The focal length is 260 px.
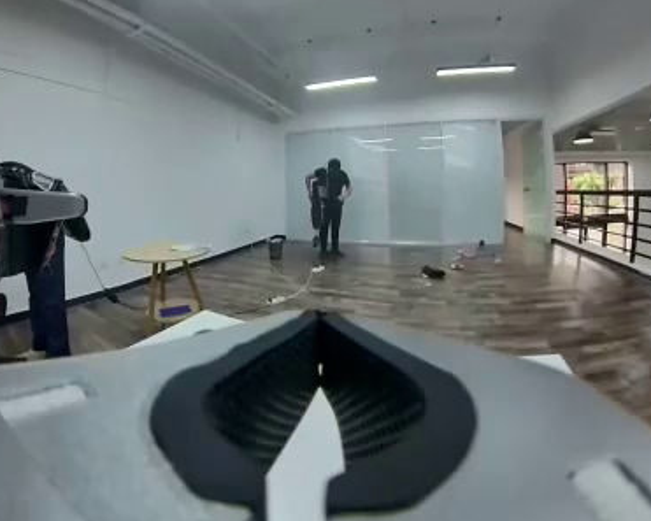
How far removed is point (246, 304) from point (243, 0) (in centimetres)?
353.8

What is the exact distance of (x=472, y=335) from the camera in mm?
1800

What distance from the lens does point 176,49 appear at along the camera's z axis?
198.7 cm

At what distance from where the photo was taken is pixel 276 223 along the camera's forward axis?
5099 millimetres

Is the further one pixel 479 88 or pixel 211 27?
pixel 479 88

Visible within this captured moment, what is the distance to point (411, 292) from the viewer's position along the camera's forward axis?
265.8cm

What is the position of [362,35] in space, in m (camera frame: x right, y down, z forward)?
(0.583, -3.312, 3.070)

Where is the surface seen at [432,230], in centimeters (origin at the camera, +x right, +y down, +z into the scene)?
(184.4, -46.2, 444.7)

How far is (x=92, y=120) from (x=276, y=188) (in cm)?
342.7

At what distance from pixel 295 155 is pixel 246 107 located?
1.363 m

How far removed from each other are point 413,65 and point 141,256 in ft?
16.147

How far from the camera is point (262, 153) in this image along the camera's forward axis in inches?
172.50

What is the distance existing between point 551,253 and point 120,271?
17.713 feet

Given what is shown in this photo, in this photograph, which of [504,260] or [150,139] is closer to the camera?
[150,139]

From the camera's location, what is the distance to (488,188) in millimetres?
4004

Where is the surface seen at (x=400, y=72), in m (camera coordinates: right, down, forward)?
(1.388, -3.258, 3.871)

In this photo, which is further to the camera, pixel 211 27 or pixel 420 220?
pixel 420 220

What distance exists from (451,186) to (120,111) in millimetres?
4777

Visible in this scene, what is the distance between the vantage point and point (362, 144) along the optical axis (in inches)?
174.60

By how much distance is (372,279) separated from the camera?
10.041ft

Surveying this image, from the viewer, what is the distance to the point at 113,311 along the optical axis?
6.604ft
